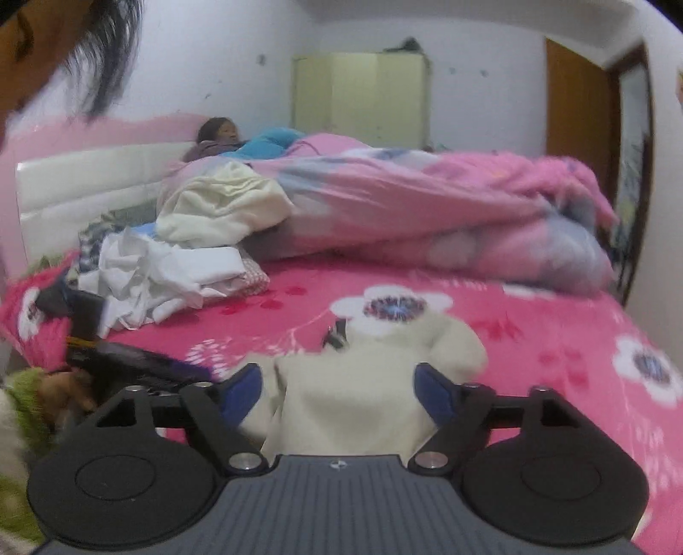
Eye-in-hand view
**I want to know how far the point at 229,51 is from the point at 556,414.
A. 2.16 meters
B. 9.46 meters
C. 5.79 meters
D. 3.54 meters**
A

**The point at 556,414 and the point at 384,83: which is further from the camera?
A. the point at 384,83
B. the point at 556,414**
A

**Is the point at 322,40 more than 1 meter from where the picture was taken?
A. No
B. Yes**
B

